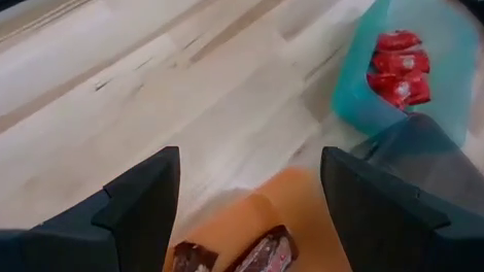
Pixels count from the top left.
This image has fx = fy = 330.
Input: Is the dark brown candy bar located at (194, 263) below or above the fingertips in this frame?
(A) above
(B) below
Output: B
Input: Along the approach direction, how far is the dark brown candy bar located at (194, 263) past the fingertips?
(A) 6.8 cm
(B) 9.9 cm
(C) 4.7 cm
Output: B
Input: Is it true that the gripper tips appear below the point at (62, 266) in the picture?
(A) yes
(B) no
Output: B
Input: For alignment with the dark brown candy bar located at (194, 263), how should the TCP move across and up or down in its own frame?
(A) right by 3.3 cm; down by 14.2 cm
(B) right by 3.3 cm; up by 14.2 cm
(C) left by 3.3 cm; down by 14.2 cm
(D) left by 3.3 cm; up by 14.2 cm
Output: C
